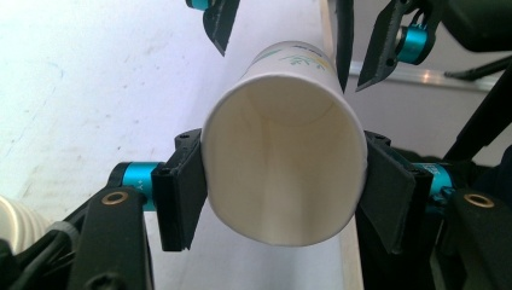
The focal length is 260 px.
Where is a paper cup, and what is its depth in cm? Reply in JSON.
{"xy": [283, 143], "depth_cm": 13.4}
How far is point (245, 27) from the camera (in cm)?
35.1
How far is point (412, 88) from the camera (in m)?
1.065
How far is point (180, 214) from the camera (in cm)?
7.5
